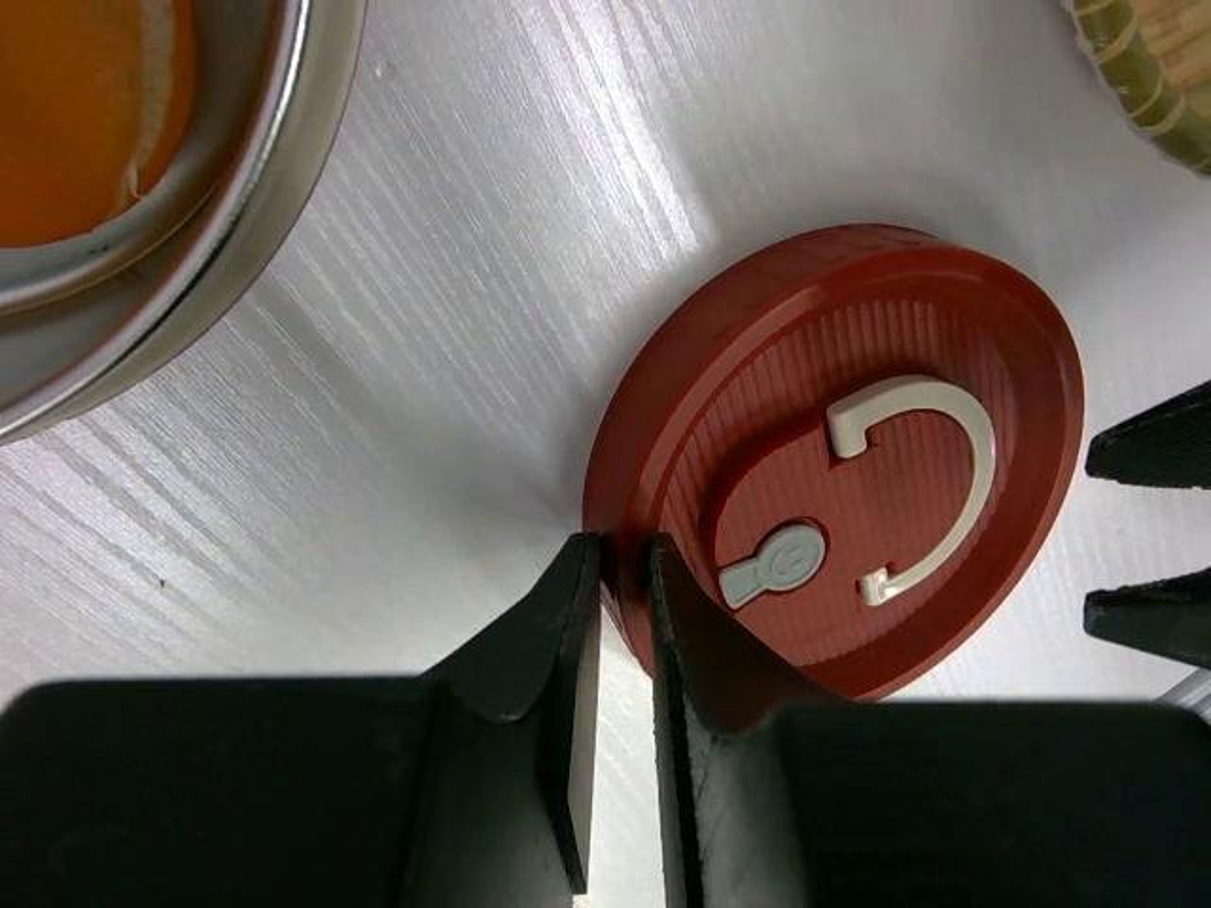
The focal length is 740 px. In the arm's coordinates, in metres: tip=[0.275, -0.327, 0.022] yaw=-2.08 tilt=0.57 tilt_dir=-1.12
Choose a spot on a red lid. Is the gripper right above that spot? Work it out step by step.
Red lid: pixel (846, 426)
Spot straight below the gripper: (606, 530)
Error right in the picture ~ 0.044 m
Error up in the picture ~ 0.024 m
Picture right, in the arm's axes = (cos(yaw), sin(yaw)) = (cos(-2.08), sin(-2.08)) = (-0.487, -0.873)
Picture up, in the arm's axes = (-sin(yaw), cos(yaw)) = (0.873, -0.487)
Move = error right * picture right + error up * picture up = 0.044 * (-0.487, -0.873) + 0.024 * (0.873, -0.487) = (0.000, -0.050) m
New position = tip + move = (0.275, -0.327) + (0.000, -0.050) = (0.275, -0.377) m
Distance to move = sqrt(0.000**2 + (-0.050)**2) = 0.050 m
Lined up (within 0.02 m)? 0.050 >= 0.02, so no
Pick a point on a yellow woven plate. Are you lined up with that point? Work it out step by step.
Yellow woven plate: pixel (1149, 46)
Spot straight below the gripper: (606, 530)
Error right in the picture ~ 0.096 m
Error up in the picture ~ 0.090 m
Picture right, in the arm's axes = (cos(yaw), sin(yaw)) = (cos(-2.08), sin(-2.08)) = (-0.487, -0.873)
Picture up, in the arm's axes = (-sin(yaw), cos(yaw)) = (0.873, -0.487)
Move = error right * picture right + error up * picture up = 0.096 * (-0.487, -0.873) + 0.090 * (0.873, -0.487) = (0.032, -0.128) m
New position = tip + move = (0.275, -0.327) + (0.032, -0.128) = (0.307, -0.455) m
Distance to move = sqrt(0.032**2 + (-0.128)**2) = 0.132 m
Lined up (within 0.02 m)? 0.132 >= 0.02, so no
